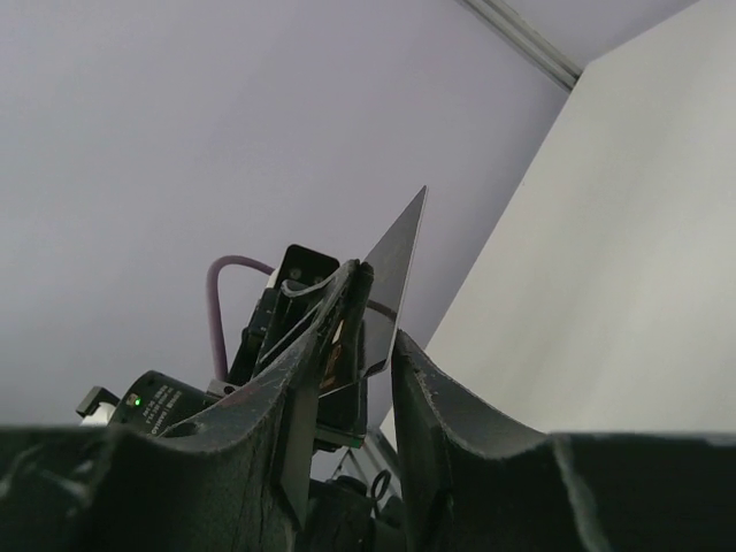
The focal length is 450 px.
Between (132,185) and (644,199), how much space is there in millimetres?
673

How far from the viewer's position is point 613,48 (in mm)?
716

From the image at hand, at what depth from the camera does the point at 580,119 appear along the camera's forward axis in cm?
69.1

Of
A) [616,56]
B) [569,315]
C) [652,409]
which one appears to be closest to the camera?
[652,409]

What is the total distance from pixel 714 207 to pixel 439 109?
49.2cm

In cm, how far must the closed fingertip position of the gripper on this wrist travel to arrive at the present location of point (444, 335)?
56.2

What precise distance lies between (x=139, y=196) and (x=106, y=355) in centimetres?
24.5

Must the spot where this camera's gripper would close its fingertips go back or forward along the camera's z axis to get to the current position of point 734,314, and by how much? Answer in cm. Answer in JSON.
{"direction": "forward", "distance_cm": 16.6}

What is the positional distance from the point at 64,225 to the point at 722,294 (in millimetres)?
779

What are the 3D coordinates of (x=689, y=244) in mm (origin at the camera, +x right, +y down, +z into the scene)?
(276, -31, 383)

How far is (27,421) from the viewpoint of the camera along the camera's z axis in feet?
2.133

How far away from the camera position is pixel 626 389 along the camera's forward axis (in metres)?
0.359

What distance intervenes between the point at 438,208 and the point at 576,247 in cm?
30.2

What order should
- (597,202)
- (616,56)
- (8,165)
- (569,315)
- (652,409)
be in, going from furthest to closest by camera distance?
(616,56), (8,165), (597,202), (569,315), (652,409)

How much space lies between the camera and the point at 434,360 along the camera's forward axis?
0.681 meters

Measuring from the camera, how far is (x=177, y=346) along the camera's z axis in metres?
0.694

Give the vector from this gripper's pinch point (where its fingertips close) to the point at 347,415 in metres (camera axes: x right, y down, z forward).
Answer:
(-0.006, 0.043, 0.060)

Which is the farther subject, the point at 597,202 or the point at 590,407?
the point at 597,202

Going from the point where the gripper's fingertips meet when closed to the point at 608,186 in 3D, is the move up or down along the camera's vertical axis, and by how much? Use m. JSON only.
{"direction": "up", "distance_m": 0.131}

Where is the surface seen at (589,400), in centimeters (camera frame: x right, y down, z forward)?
(19.1, 10.4, 38.6)

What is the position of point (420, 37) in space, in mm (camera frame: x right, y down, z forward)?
(90, -414, 765)

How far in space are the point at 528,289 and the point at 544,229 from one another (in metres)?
0.100

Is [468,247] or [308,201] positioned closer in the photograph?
[308,201]

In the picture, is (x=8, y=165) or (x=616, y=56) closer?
(x=8, y=165)

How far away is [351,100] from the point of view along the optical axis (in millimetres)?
742

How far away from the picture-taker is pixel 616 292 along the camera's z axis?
42.6 cm

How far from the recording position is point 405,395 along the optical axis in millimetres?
101
